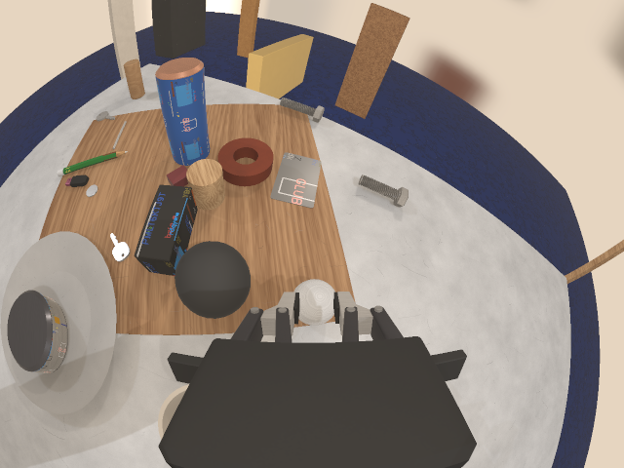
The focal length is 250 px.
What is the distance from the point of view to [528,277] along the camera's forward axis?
0.339m

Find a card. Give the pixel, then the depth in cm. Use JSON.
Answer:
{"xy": [296, 180], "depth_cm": 31.4}

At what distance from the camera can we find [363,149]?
0.380 meters

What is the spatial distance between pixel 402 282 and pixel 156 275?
0.273m

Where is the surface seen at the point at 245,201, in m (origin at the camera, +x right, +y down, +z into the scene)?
(-0.079, -0.038, 0.284)

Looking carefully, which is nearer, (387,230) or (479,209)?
(387,230)

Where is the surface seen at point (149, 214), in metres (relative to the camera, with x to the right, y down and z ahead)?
(-0.156, -0.018, 0.203)

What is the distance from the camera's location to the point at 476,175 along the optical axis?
2.132 metres

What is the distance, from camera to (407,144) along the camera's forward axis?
2.030 metres

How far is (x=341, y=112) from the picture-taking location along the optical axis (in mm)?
2045

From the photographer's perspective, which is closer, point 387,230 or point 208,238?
point 208,238

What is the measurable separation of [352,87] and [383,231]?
79.69 inches

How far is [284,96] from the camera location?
6.571 feet

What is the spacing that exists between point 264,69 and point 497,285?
5.885 ft

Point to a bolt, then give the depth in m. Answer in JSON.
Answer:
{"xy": [385, 190], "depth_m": 0.321}

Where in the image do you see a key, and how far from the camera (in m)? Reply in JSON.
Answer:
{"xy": [120, 250], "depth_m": 0.215}

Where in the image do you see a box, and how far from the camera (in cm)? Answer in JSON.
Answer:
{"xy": [167, 229], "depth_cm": 20.1}

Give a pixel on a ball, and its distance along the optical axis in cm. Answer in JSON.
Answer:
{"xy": [315, 301], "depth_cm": 20.1}

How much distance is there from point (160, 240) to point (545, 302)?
624 millimetres

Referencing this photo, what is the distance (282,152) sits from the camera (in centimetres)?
33.6

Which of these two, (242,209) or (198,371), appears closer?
(198,371)

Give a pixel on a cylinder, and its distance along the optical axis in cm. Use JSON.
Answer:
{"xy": [207, 183], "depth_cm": 23.2}

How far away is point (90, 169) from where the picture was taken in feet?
0.832
